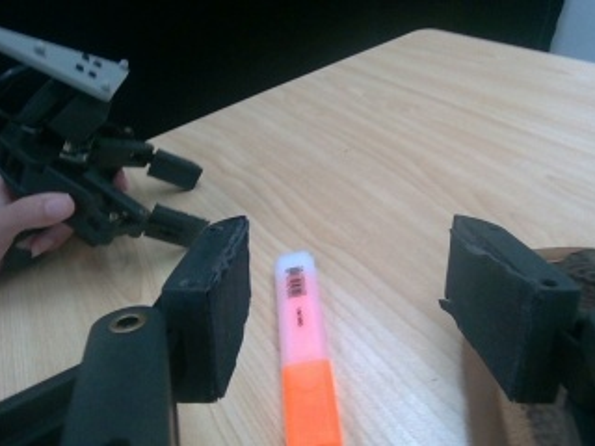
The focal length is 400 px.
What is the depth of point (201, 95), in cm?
56.0
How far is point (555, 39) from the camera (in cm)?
163.8
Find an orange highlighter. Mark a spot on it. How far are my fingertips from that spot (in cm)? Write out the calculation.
Where the fingertips would meet: pixel (347, 253), depth ≈ 11.2 cm
Orange highlighter: pixel (305, 367), depth ≈ 19.6 cm
Forward = object depth − fingertip depth = 19.6 − 11.2 = 8.4 cm
Right of the fingertips ≈ -1.3 cm
Down from the fingertips ≈ 6.1 cm
Total distance = √(forward² + right² + down²) = √(8.4² + (-1.3)² + 6.1²) = 10.5 cm
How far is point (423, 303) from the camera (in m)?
0.231
